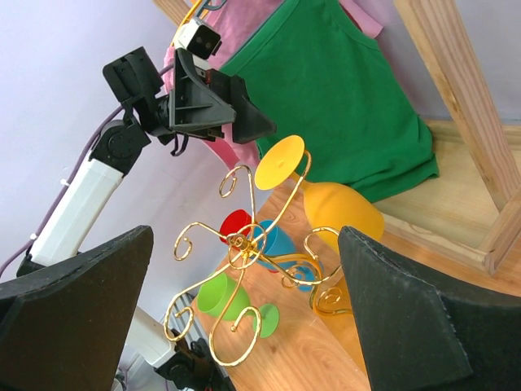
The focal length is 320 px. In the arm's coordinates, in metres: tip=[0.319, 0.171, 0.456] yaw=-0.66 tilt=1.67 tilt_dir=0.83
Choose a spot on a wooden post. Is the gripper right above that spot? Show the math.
Wooden post: at (433, 22)
Going straight down, the gripper lands: below the image
Error right in the image ≈ 0.154 m
Error up in the image ≈ 0.224 m
Image right, in the arm's axes = (cos(yaw), sin(yaw)) = (cos(-0.66), sin(-0.66)) = (0.790, -0.613)
Image up, in the arm's axes = (-sin(yaw), cos(yaw)) = (0.613, 0.790)
Move = error right × image right + error up × image up = 0.154 × (0.790, -0.613) + 0.224 × (0.613, 0.790) = (0.259, 0.083) m
Target = tip + move = (0.319, 0.171) + (0.259, 0.083) = (0.578, 0.254) m
Distance to move = √(0.259² + 0.083²) = 0.272 m
Lined up (within 0.02 m)? 0.272 ≥ 0.02, so no
